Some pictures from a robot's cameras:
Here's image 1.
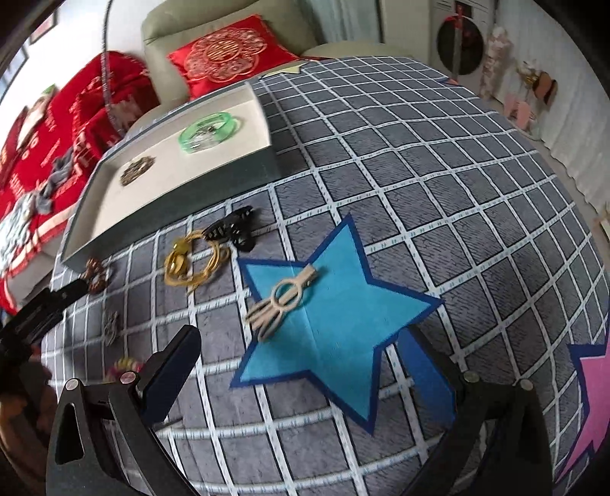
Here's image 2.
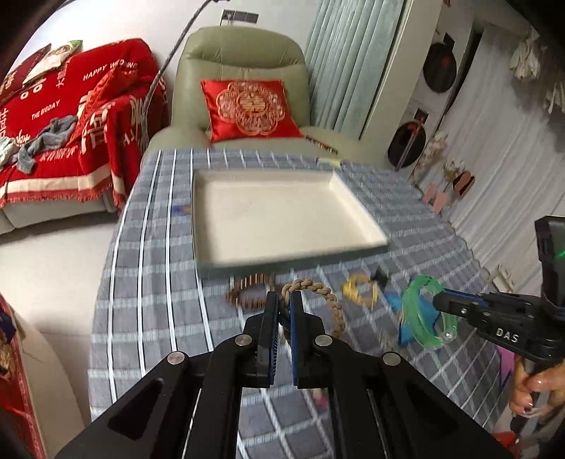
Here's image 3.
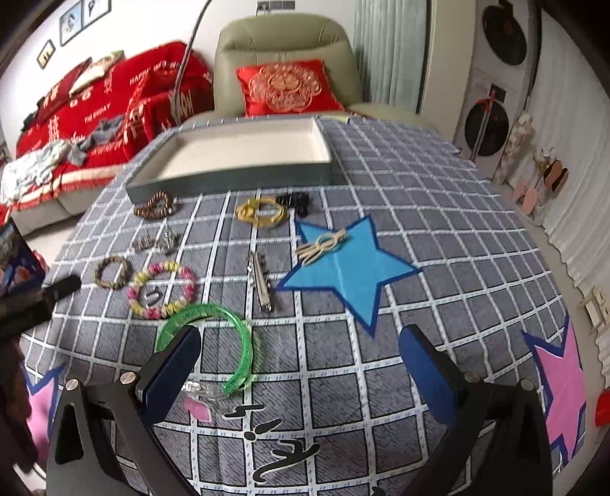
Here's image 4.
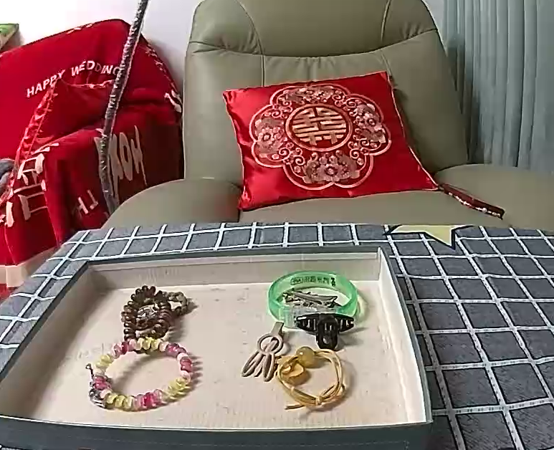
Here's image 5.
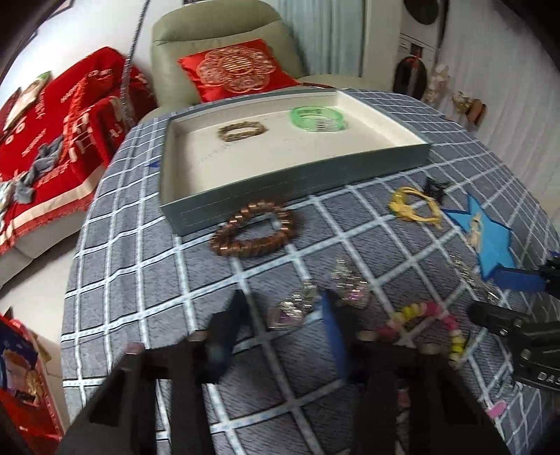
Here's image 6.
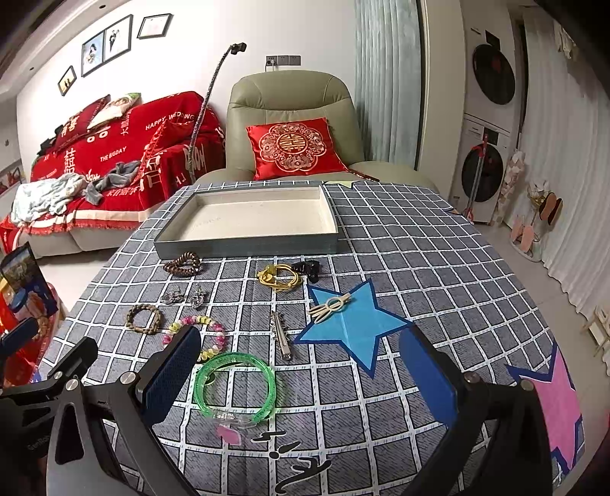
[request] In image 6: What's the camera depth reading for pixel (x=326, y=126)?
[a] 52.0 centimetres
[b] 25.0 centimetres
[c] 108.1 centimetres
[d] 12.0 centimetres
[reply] [c] 108.1 centimetres
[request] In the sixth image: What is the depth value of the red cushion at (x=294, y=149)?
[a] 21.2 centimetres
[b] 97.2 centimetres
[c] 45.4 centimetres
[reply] [b] 97.2 centimetres
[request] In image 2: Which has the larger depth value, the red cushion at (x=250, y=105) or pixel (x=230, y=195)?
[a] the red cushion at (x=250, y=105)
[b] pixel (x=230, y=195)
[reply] [a] the red cushion at (x=250, y=105)
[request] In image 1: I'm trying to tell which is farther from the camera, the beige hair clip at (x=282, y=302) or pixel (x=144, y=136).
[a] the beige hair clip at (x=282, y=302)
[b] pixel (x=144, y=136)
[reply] [b] pixel (x=144, y=136)
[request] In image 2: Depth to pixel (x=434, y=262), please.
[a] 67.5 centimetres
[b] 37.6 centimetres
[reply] [b] 37.6 centimetres
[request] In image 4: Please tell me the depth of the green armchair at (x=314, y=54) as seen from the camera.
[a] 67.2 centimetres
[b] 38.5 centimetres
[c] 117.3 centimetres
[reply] [c] 117.3 centimetres
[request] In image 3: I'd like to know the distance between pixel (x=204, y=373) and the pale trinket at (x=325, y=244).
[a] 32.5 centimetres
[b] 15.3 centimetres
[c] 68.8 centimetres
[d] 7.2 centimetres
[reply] [b] 15.3 centimetres
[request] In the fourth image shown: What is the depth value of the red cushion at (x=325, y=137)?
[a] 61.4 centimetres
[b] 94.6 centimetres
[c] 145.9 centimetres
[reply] [b] 94.6 centimetres
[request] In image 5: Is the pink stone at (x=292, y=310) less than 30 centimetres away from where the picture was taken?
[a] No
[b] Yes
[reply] [b] Yes
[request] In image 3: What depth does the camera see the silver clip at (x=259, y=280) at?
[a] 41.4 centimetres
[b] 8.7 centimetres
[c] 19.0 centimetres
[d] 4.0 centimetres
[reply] [c] 19.0 centimetres
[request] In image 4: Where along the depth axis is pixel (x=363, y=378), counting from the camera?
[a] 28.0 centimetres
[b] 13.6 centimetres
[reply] [a] 28.0 centimetres
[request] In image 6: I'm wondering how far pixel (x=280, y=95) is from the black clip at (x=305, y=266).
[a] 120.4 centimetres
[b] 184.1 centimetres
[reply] [a] 120.4 centimetres
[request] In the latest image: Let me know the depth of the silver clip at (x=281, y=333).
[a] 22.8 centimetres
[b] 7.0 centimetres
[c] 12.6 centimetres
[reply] [a] 22.8 centimetres
